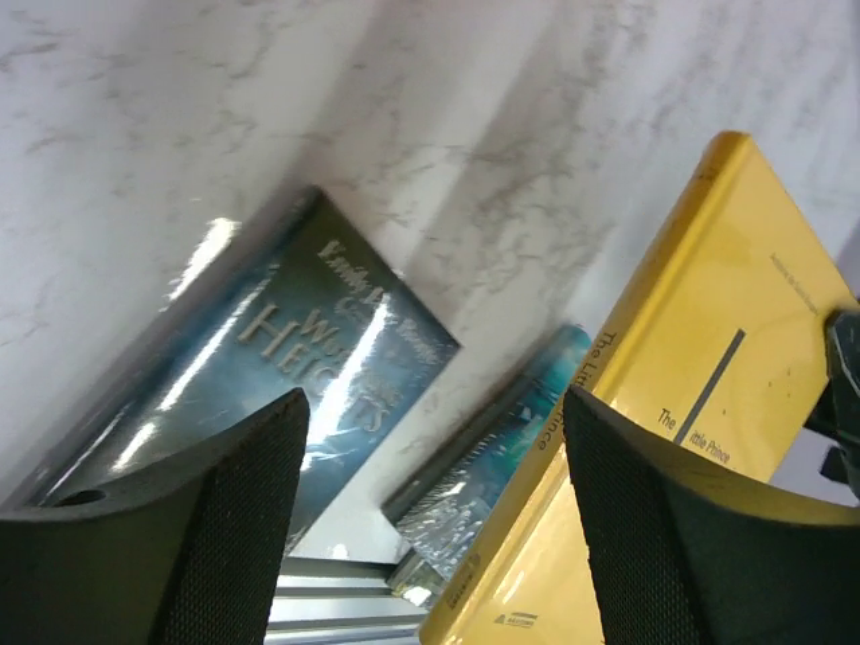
<question>Hey, can you tell whether the gripper is left or right of the yellow book at 706,355 in this picture?</question>
<answer>left</answer>
<question>Tell me if the dark blue book at 317,319 is on the right or left side of the gripper as shown in the photo.</question>
<answer>left</answer>
